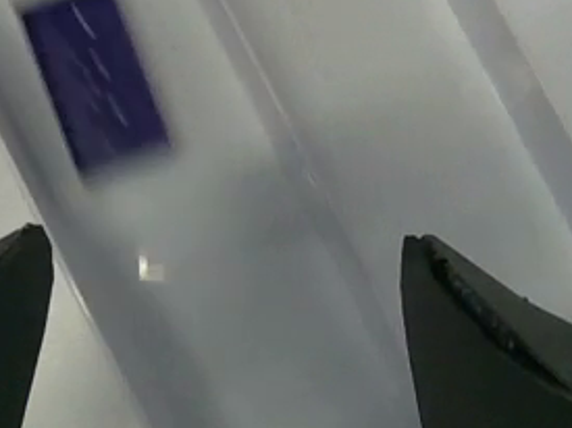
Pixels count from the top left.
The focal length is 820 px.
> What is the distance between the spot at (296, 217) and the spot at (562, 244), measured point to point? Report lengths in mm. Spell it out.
ninety-four millimetres
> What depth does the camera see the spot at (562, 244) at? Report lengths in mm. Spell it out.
two hundred ninety millimetres
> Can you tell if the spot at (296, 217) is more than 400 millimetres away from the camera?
no
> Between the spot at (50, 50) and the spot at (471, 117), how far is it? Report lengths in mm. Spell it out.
one hundred forty-seven millimetres
